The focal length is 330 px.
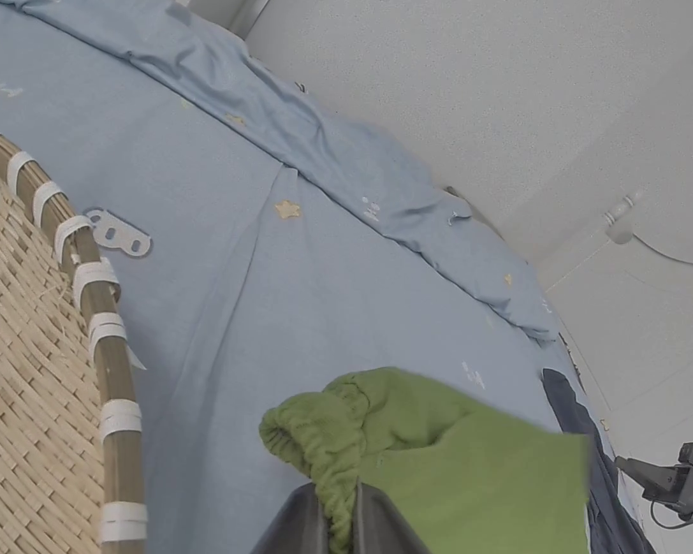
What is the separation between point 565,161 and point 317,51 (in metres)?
1.305

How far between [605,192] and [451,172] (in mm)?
716

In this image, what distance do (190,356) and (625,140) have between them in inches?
74.09

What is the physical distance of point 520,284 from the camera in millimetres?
706

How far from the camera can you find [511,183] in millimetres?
1582

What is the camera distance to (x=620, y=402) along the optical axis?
2.507 feet

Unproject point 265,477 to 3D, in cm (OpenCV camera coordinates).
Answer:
(-4.2, 10.4, 15.0)

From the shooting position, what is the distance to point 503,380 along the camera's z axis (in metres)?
0.452

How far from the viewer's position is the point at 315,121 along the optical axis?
485mm

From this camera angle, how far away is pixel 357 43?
1.219 meters

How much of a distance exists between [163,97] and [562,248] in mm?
1468

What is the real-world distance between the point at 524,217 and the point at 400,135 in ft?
2.513

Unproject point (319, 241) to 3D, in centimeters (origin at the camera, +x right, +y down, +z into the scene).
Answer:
(-2.9, -3.8, 35.6)

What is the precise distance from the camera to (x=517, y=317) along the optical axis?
0.682m

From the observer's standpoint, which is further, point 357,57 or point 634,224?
point 357,57

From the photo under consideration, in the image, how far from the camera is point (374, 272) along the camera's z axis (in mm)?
395

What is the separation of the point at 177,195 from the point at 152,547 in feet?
0.821

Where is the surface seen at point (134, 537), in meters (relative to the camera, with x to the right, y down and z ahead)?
(-0.046, 0.054, 0.049)

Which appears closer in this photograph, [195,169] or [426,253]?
[195,169]

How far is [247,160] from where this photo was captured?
15.03 inches

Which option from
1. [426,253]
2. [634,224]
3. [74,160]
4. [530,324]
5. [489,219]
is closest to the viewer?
[74,160]

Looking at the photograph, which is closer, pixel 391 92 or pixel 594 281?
pixel 594 281

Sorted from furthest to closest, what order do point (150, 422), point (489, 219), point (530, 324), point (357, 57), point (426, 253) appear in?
point (489, 219)
point (357, 57)
point (530, 324)
point (426, 253)
point (150, 422)
